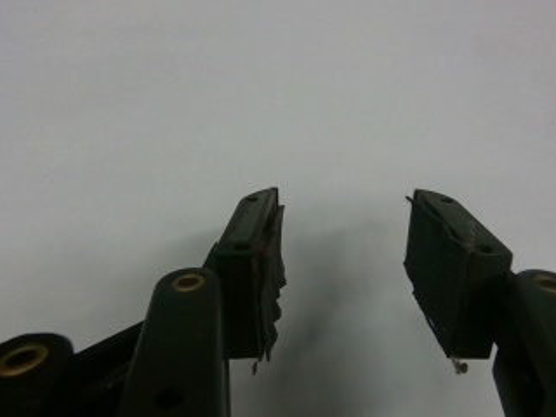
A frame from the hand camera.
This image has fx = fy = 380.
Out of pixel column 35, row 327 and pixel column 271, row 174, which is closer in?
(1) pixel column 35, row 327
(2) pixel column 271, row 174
(1) pixel column 35, row 327
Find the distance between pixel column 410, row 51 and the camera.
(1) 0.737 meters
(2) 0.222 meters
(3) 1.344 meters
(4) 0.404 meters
(2) 0.222 meters
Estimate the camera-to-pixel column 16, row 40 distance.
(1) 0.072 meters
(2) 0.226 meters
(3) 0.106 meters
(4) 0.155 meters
(2) 0.226 meters
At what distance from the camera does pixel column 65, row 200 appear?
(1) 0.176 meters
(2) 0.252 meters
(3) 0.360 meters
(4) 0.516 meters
(1) 0.176 meters
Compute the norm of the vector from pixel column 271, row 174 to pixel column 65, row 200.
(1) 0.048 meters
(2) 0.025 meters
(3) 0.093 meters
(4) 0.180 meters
(3) 0.093 meters
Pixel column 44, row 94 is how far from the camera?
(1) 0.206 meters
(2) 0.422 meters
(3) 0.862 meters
(1) 0.206 meters
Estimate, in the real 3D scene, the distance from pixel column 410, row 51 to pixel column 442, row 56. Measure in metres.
0.019 meters
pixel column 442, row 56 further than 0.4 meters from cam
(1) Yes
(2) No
(2) No
